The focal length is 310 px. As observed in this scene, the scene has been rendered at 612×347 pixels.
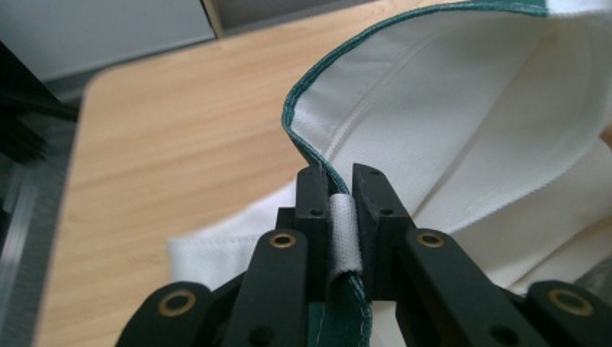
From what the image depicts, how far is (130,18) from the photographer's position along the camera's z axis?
1.12 m

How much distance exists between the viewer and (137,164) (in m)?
0.23

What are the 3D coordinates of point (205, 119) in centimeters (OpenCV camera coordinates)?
(-8.0, -4.3, 25.3)

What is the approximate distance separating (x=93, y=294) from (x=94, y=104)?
0.572 feet

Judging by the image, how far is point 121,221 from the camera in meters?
0.21

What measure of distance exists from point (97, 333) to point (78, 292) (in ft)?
0.10

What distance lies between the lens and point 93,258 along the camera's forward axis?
19.5cm

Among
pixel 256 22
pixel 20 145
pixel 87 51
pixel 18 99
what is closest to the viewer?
pixel 18 99

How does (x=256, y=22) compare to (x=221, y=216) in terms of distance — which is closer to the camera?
(x=221, y=216)

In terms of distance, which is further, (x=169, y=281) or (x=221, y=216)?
(x=221, y=216)

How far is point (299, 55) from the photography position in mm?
286

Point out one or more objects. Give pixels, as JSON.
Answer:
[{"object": "bag", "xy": [468, 109]}]

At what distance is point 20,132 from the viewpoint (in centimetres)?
102.5

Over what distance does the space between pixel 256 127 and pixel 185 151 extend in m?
0.06

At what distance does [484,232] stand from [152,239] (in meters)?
0.20

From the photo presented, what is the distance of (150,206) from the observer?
0.696ft

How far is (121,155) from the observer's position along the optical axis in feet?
0.79

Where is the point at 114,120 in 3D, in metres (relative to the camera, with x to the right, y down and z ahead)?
(-0.161, -0.044, 0.263)
